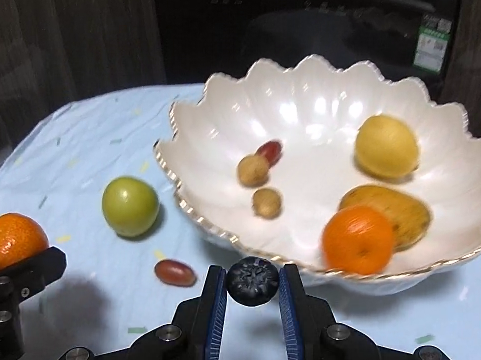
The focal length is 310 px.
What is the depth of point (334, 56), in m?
0.462
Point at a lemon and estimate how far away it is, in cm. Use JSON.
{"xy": [387, 150], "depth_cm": 24.5}
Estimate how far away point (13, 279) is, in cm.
10.7
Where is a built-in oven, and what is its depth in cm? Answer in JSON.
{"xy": [231, 3], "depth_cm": 49.2}
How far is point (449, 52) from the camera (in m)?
0.345
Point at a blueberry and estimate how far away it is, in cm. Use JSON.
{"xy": [253, 278], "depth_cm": 11.7}
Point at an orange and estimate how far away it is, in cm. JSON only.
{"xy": [356, 237], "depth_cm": 17.0}
